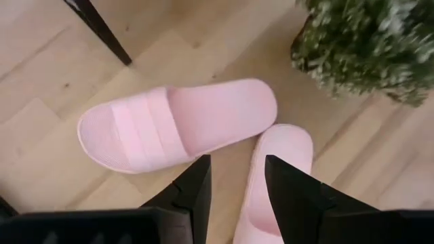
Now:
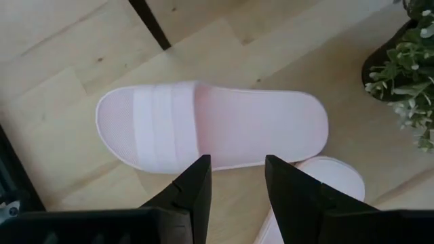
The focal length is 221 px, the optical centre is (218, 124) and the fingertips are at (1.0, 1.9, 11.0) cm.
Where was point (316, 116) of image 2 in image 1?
[264, 95]
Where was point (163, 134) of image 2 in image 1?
[149, 137]
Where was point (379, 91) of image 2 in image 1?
[300, 65]
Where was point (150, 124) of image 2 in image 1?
[135, 131]
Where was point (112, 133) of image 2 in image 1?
[97, 149]
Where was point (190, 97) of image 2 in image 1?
[165, 100]
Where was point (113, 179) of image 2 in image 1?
[107, 190]
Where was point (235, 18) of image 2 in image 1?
[183, 27]
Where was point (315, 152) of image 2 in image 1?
[270, 122]
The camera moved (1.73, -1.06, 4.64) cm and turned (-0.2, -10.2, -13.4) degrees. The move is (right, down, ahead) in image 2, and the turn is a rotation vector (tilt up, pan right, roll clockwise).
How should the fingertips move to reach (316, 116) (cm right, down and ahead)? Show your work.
Match in image 1: (264, 95)
Lens distortion: small
With the camera's turn undone = (264, 95) rotated by (0.2, 10.2, 13.4) degrees = (313, 109)
Disparity in y = 109 - 116 = -7 px, too small to triangulate
Depth by eye ~ 23.6 cm
Right of the camera = (x - centre x) * depth / focal length = (316 - 218) * 23.6 / 221 = 10.5 cm
Down from the camera = (y - centre y) * depth / focal length = (116 - 124) * 23.6 / 221 = -0.9 cm
Offset = (right, down, depth) - fingertips = (10.5, -0.9, 23.6) - (1.0, 1.9, 11.0) = (9.5, -2.8, 12.6) cm
Between the fingers? no
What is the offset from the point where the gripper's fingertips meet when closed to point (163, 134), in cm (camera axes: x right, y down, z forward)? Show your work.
Match in image 1: (149, 137)
Lens distortion: small
With the camera's turn undone = (149, 137) rotated by (0.2, 10.2, 13.4) degrees = (189, 125)
Disparity in x = 189 - 163 = 26 px
Pixels from centre = 189 - 218 = -29 px
Depth = (focal length * move right - pixels from centre * move ahead) / disparity = (221 * 1.73 - (-29) * 4.64) / 26 = (382.33 - (-134.56)) / 26 = 516.89 / 26 = 19.9 cm
Right of the camera = (x - centre x) * depth / focal length = (163 - 218) * 19.9 / 221 = -5.0 cm
Down from the camera = (y - centre y) * depth / focal length = (134 - 124) * 19.9 / 221 = 0.9 cm
Offset = (right, down, depth) - fingertips = (-5.0, 0.9, 19.9) - (1.0, 1.9, 11.0) = (-6.0, -1.0, 8.9) cm
Between the fingers? no
